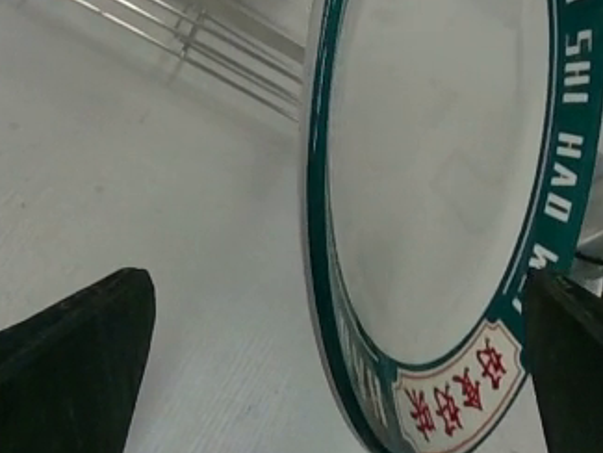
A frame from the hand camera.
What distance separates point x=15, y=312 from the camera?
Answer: Around 42.0 cm
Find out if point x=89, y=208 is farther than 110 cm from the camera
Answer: No
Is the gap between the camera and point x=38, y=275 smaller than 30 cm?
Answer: No
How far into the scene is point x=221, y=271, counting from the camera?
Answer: Around 48.4 cm
